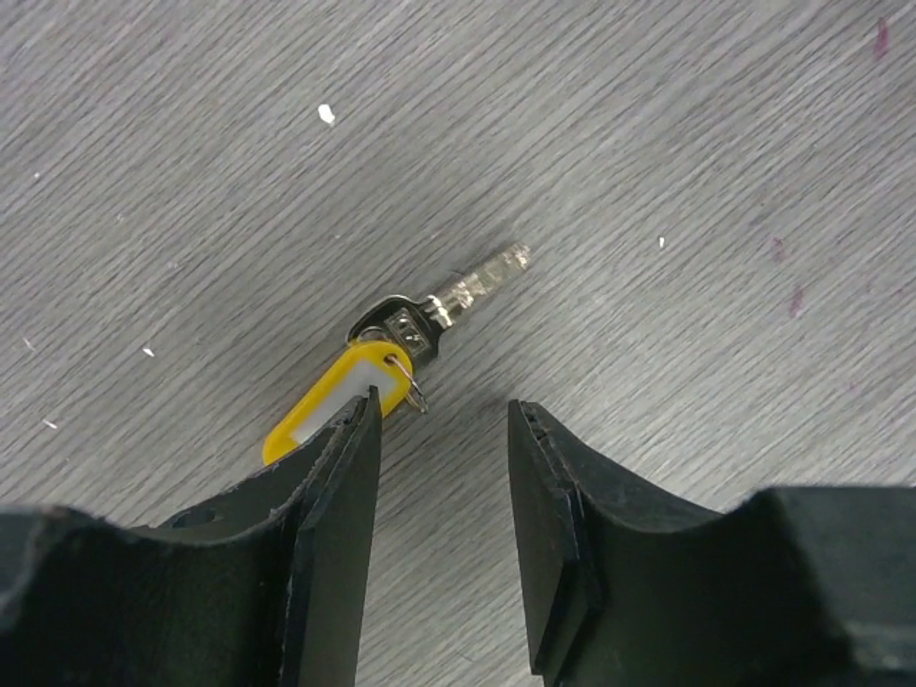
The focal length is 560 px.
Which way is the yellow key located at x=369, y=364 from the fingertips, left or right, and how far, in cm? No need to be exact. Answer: Left: 2 centimeters
